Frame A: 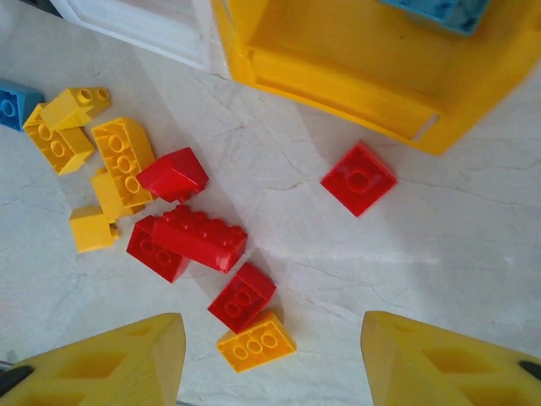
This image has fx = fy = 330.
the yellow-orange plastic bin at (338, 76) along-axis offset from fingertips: 10.2 centimeters
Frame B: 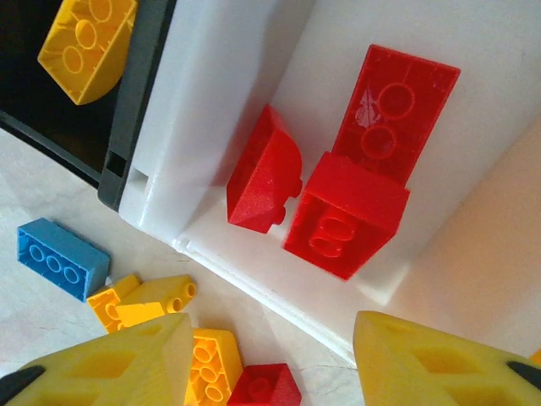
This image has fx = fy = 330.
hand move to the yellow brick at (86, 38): left by 9.0 centimeters, up by 7.4 centimeters, forward by 11.2 centimeters
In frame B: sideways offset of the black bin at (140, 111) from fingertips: left by 3.9 centimeters
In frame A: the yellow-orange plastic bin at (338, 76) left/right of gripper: right
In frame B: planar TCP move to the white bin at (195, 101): left by 2.3 centimeters, up by 5.6 centimeters
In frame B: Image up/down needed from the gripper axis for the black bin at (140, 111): up
